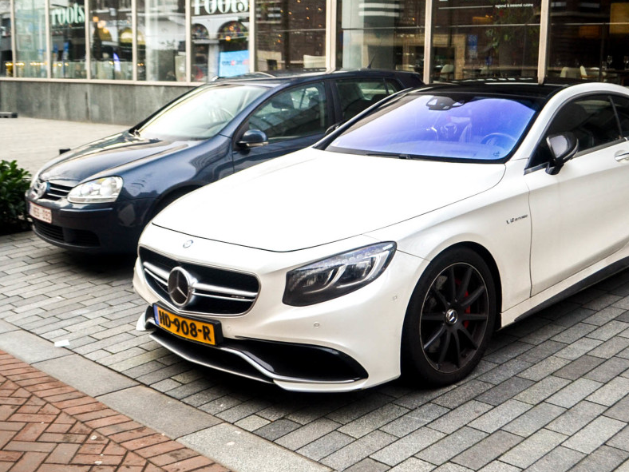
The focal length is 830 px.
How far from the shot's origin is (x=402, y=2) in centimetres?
1527

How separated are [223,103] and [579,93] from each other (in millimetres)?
3369

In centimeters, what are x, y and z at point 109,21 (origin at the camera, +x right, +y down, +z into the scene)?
(-542, -568, 2212)

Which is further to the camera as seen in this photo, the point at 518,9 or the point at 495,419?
the point at 518,9

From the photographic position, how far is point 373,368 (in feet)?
13.0

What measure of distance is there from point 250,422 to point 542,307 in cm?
193

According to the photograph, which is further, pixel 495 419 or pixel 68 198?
pixel 68 198

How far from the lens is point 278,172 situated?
17.0 ft

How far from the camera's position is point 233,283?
4124mm

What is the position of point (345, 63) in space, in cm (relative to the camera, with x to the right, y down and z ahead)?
(62, -345, 1645)

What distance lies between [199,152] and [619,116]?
10.9 ft

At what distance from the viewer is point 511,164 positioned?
4.75 m

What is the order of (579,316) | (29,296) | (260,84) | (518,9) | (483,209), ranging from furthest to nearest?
1. (518,9)
2. (260,84)
3. (29,296)
4. (579,316)
5. (483,209)

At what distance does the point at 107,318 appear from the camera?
5.80 meters

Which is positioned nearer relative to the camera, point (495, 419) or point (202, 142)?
point (495, 419)

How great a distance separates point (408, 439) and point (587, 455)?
80 cm

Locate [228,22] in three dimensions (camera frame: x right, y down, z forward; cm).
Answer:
(-192, -479, 1861)

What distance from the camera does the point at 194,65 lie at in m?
19.3

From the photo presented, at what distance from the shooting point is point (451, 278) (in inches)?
166

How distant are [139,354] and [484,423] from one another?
7.19 ft

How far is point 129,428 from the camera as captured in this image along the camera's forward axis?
404cm

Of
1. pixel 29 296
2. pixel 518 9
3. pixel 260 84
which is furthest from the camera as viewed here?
pixel 518 9

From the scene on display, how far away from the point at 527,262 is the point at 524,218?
258 millimetres
